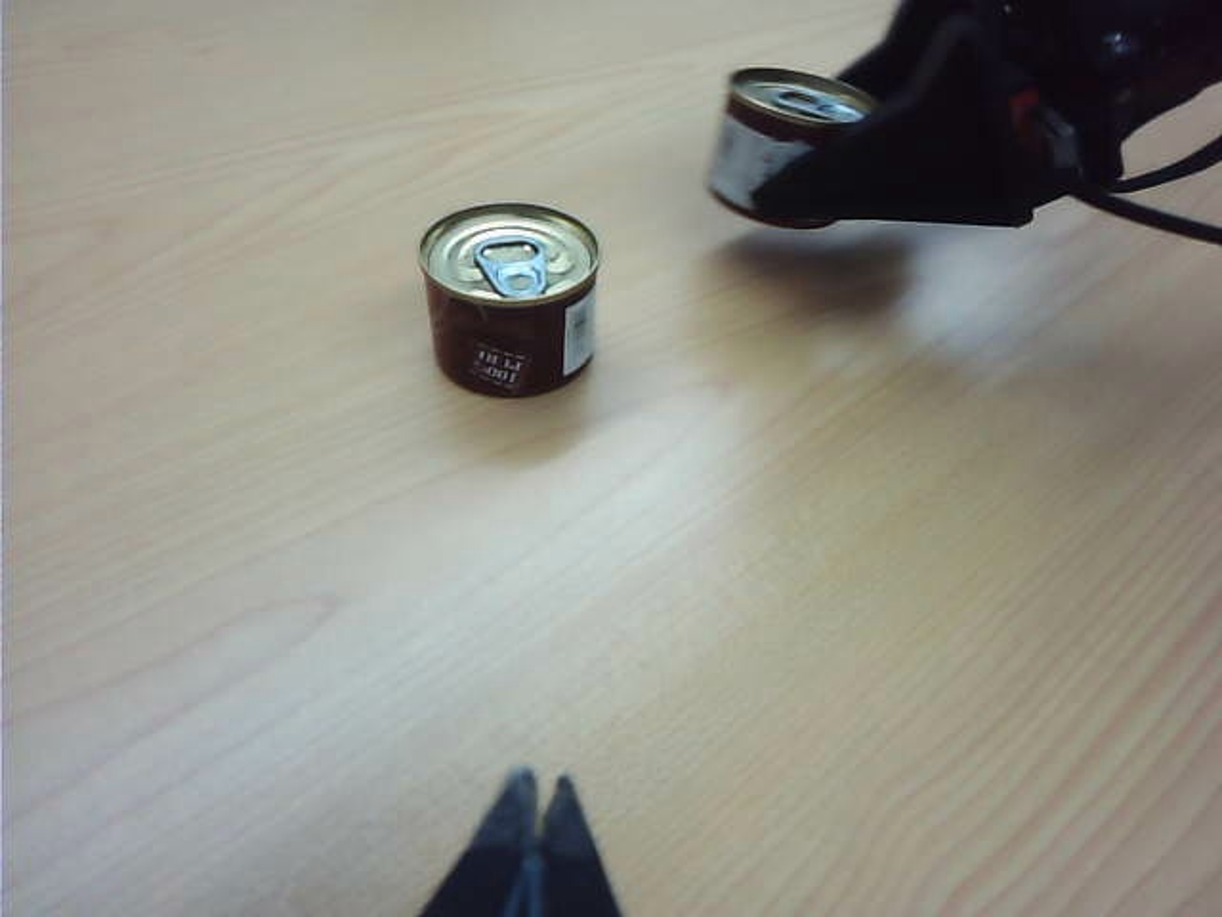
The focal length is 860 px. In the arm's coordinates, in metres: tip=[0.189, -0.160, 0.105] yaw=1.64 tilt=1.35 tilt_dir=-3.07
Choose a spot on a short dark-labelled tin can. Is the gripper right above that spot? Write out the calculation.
Short dark-labelled tin can: at (506, 297)
Going straight down, the gripper lands: below the picture
Error right in the picture ≈ -0.027 m
Error up in the picture ≈ 0.170 m
Picture right, in the arm's axes = (cos(yaw), sin(yaw)) = (cos(1.64), sin(1.64)) = (-0.069, 0.998)
Picture up, in the arm's axes = (-sin(yaw), cos(yaw)) = (-0.998, -0.069)
Move = error right * picture right + error up * picture up = -0.027 * (-0.069, 0.998) + 0.170 * (-0.998, -0.069) = (-0.168, -0.039) m
New position = tip + move = (0.189, -0.160) + (-0.168, -0.039) = (0.021, -0.199) m
Length of the move = sqrt((-0.168)^2 + (-0.039)^2) = 0.172 m
Lined up (within 0.02 m)? 0.172 >= 0.02, so no
